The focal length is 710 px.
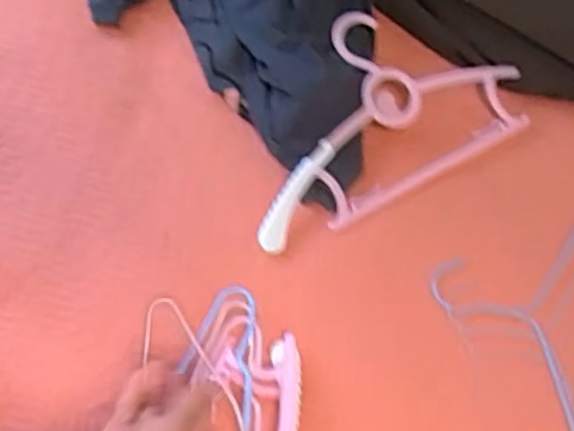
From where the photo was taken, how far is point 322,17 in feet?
2.22

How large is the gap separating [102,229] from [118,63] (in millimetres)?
177

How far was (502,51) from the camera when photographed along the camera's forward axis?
2.310ft

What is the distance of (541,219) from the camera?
0.67 metres

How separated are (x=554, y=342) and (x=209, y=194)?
32.0cm

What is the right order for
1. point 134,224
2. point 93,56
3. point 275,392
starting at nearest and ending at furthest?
1. point 275,392
2. point 134,224
3. point 93,56

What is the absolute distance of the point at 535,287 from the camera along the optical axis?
0.64 metres

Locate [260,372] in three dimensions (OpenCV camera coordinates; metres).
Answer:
(-0.022, 0.127, 0.580)

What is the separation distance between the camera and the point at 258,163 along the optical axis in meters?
0.65

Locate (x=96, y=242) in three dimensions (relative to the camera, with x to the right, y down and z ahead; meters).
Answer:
(-0.172, 0.024, 0.629)

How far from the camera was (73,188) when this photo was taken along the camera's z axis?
0.65 m

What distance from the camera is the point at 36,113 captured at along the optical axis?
671 millimetres

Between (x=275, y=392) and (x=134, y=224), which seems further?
(x=134, y=224)

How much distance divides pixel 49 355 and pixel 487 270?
1.254 ft

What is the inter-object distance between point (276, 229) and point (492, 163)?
220mm

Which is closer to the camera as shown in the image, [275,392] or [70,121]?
[275,392]

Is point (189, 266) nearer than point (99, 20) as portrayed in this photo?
Yes

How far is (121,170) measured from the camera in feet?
2.15

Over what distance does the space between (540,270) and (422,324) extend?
0.395 ft

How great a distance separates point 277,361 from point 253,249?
0.10m

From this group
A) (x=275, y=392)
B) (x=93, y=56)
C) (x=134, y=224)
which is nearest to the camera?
(x=275, y=392)

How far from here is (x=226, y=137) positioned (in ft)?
2.18

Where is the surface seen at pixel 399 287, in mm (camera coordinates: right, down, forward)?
(95, 62, 627)
